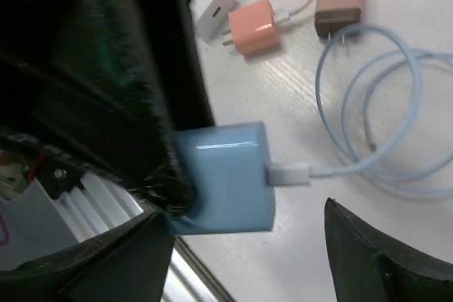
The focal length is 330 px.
Counting sideways only, which of the brown plug at (339, 1) or the orange plug at (254, 29) sits farther from the right side of the frame?

the orange plug

In a swap of the white adapter and the brown plug at (339, 1), is the white adapter's trip across the image toward the right or left?

right

